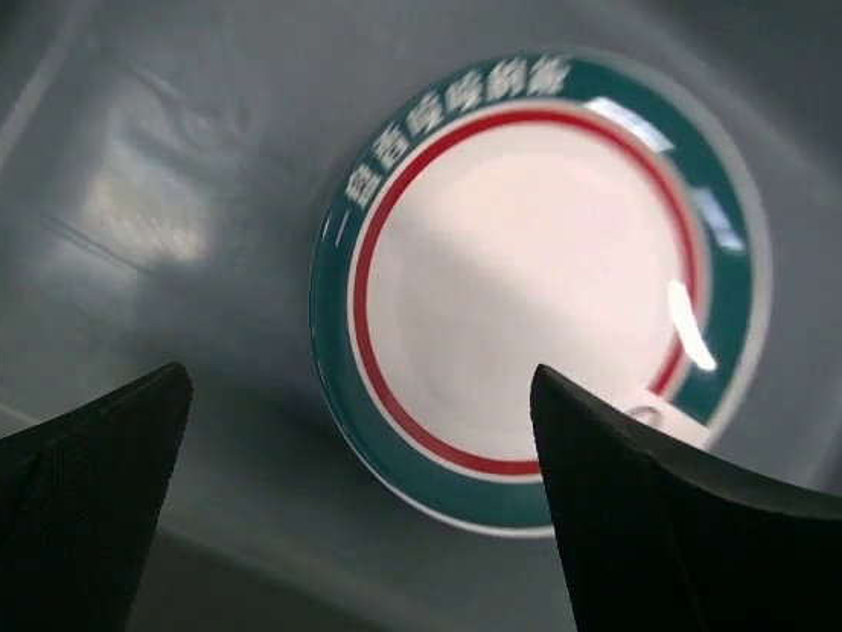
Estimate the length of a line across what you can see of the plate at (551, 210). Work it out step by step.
Physical size ~ 20.9 cm
Edges: (327, 399), (746, 168)
Size in pixels = sqrt((746 - 327)**2 + (399 - 168)**2) = 478 px
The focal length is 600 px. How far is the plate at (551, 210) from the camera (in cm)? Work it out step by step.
Depth = focal length * physical size / size in pixels = 600 * 20.9 / 478 = 26.2 cm
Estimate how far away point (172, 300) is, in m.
0.256
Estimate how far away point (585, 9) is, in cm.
28.1
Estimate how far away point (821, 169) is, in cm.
31.3
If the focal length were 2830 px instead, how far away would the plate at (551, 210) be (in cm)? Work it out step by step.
Depth = focal length * physical size / size in pixels = 2830 * 20.9 / 478 = 123.7 cm
